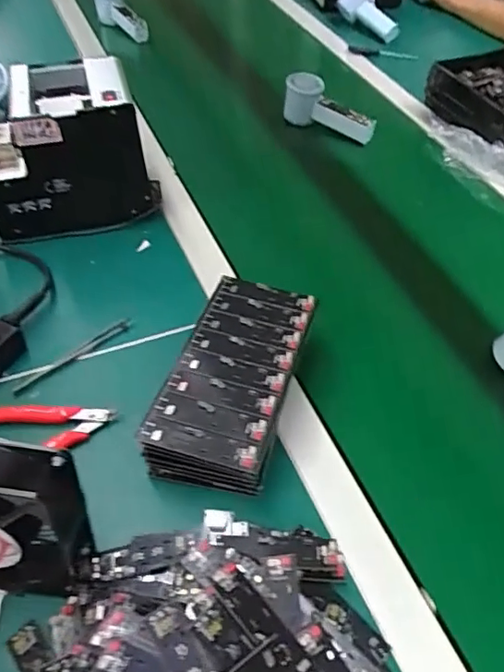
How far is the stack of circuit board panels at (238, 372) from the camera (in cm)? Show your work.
Edge pixels: (254, 283), (191, 484)
Physical size ≈ 19.0 cm
Size in the image = √((254 − 191)² + (484 − 283)²) = 211 px
Focal length ≈ 560 px
Distance = focal length × physical size ÷ size in the image = 560 × 19.0 ÷ 211 = 50.4 cm
